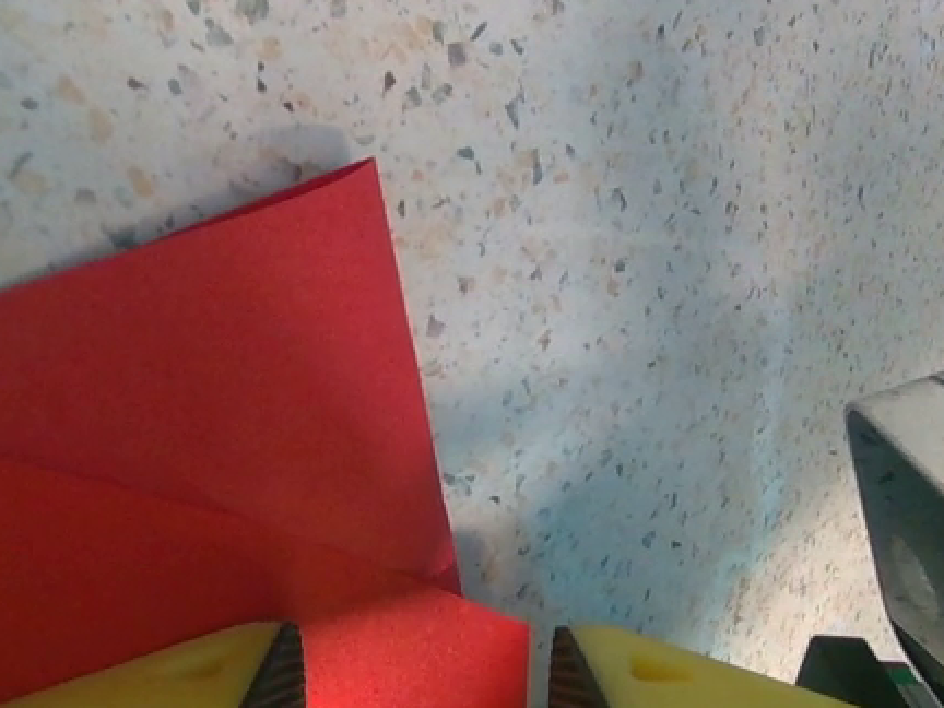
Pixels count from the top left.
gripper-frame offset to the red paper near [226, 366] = 0.8 in to the left, 1.3 in up and 0.2 in forward
